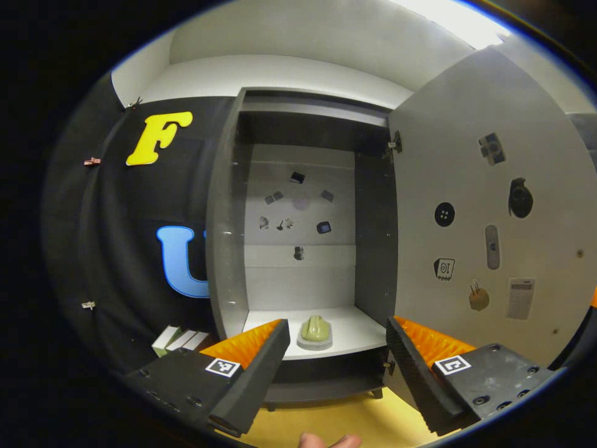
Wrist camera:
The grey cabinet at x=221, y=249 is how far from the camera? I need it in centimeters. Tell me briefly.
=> The depth of the grey cabinet at x=221, y=249 is 34.4 centimeters.
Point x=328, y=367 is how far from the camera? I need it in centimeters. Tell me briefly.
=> The depth of point x=328, y=367 is 45.8 centimeters.
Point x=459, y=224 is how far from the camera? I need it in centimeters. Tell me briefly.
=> The depth of point x=459, y=224 is 21.3 centimeters.
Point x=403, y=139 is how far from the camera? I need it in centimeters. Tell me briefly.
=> The depth of point x=403, y=139 is 35.3 centimeters.
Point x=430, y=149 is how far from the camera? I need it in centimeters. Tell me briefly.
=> The depth of point x=430, y=149 is 27.2 centimeters.
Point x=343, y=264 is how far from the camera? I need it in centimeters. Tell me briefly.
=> The depth of point x=343, y=264 is 62.9 centimeters.
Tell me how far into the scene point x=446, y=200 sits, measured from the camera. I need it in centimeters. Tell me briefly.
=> The z-distance from the camera to point x=446, y=200 is 24.0 centimeters.
